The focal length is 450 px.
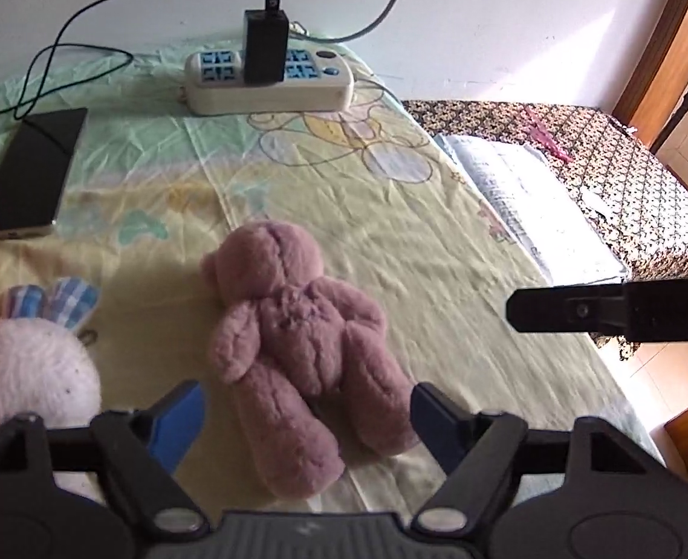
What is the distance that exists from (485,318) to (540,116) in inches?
29.33

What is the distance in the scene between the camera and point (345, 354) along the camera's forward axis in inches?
9.17

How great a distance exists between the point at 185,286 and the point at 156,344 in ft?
0.15

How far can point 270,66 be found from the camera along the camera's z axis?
1.242 feet

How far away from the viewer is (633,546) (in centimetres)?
4.8

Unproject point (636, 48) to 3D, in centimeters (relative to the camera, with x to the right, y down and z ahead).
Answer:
(78.9, -60.6, 88.9)

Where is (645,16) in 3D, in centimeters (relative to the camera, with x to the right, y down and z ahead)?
(77.9, -66.0, 80.2)

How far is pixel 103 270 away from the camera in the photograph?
0.886ft

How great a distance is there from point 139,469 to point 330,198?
30.4 centimetres

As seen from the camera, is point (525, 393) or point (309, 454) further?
point (525, 393)

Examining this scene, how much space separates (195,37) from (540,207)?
53.6 cm

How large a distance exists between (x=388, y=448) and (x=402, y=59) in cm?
65.5

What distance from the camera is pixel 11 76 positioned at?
40.2 cm

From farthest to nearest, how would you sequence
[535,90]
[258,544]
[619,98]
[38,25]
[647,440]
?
1. [619,98]
2. [535,90]
3. [38,25]
4. [647,440]
5. [258,544]

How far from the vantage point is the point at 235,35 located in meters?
0.53

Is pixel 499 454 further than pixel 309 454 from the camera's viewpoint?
No

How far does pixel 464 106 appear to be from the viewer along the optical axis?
2.603 ft

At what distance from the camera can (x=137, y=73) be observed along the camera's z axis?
43.7 centimetres

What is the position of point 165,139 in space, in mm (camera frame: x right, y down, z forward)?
(-159, -127, 369)

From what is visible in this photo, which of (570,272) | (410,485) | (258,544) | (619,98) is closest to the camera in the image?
(258,544)

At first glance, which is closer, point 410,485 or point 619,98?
point 410,485

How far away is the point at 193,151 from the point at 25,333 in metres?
0.24

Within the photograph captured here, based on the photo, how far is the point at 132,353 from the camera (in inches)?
9.48
